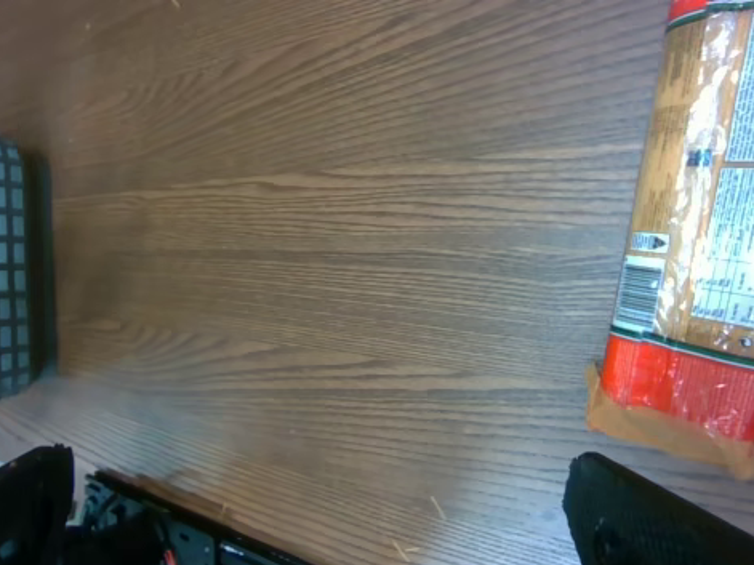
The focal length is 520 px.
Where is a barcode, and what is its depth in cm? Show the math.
Pixel: (642, 269)
Opposite edges: (632, 330), (644, 257)
Span in pixels = sqrt((644 - 632)^2 + (330 - 257)^2) = 74 px
Actual span ≈ 4.3 cm
Depth = focal length * actual span / span in pixels = 520 * 4.3 / 74 = 30.2 cm
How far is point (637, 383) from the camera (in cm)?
30.2
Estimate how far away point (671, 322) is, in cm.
28.9
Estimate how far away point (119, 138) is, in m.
0.642
